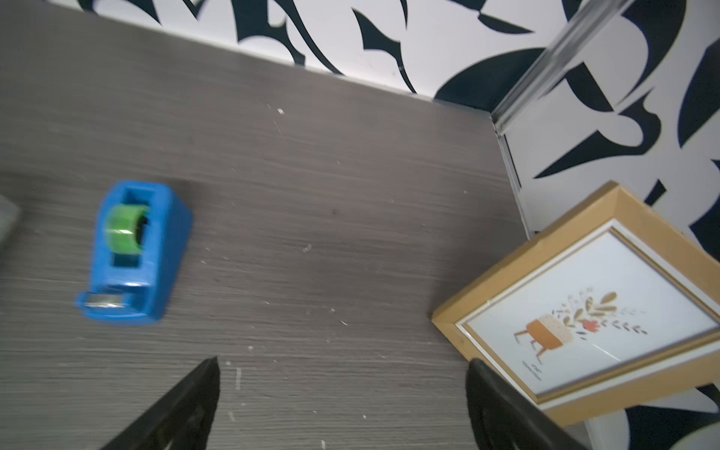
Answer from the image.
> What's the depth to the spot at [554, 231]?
About 20.5 cm.
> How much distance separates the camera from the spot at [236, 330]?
24.6 cm.
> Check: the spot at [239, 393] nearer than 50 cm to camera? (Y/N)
Y
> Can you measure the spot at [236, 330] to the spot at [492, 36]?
Somewhere around 55.8 cm.
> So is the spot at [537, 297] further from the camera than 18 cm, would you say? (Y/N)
Y
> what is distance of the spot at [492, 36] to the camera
Its depth is about 42.4 cm.
